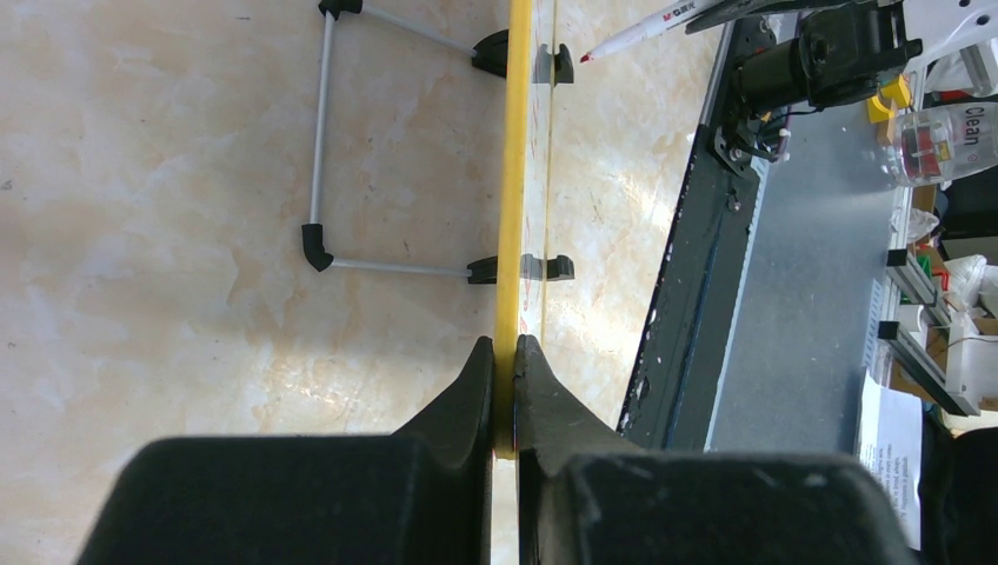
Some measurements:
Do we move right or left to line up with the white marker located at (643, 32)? right
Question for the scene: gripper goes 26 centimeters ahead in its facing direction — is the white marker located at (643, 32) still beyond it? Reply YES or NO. NO
